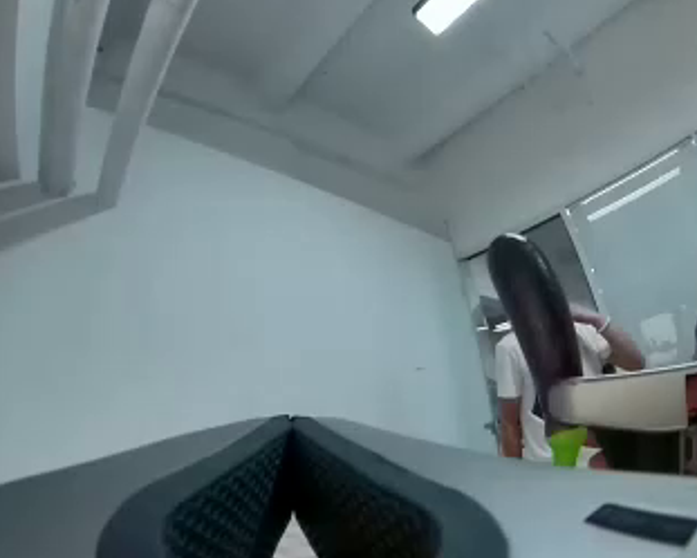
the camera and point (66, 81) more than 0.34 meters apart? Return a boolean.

true

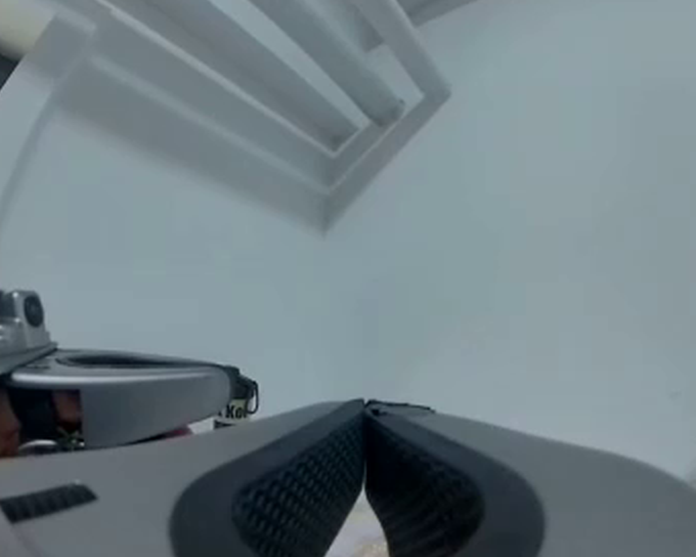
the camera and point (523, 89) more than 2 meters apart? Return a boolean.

false

